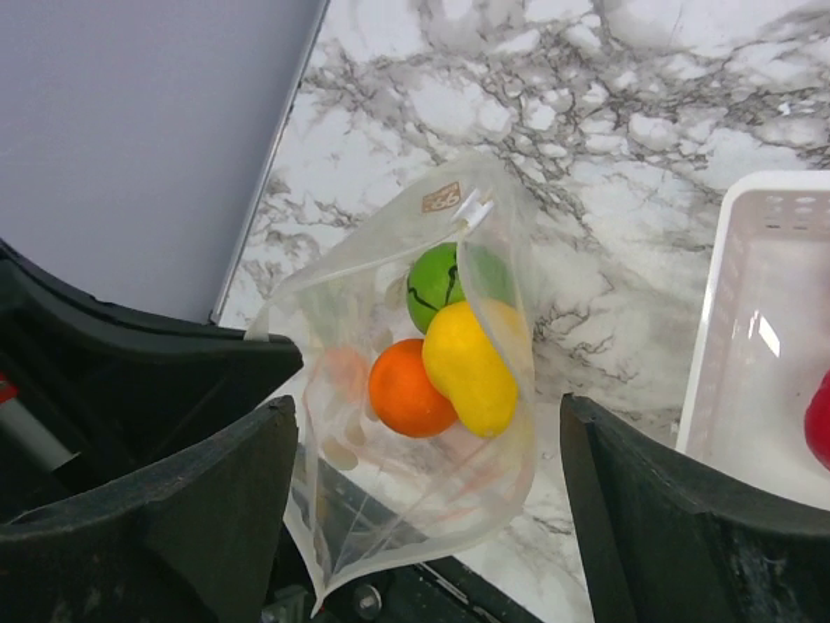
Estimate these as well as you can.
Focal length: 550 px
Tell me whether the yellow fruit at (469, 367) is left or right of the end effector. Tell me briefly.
For alignment with the yellow fruit at (469, 367), the direction of travel is right.
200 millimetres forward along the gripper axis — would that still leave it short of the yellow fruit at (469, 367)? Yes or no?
no
